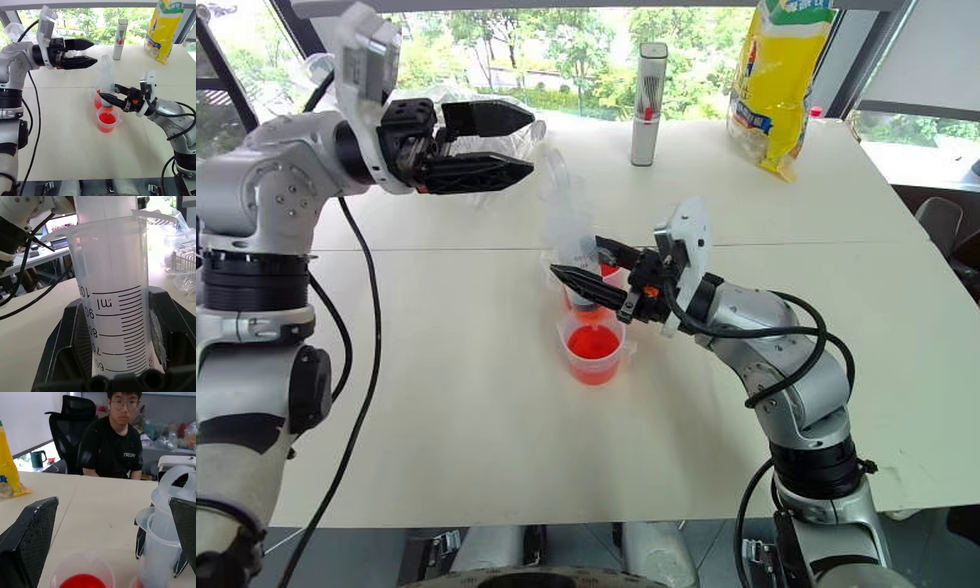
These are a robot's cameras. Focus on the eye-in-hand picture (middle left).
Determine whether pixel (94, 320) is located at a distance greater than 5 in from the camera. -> no
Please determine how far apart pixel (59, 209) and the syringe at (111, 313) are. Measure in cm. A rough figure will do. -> about 20 cm
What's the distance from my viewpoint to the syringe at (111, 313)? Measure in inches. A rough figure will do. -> about 3 in
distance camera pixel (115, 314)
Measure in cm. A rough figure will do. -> about 8 cm
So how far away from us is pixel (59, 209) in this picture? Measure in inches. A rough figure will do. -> about 9 in
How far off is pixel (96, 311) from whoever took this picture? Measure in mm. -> about 79 mm
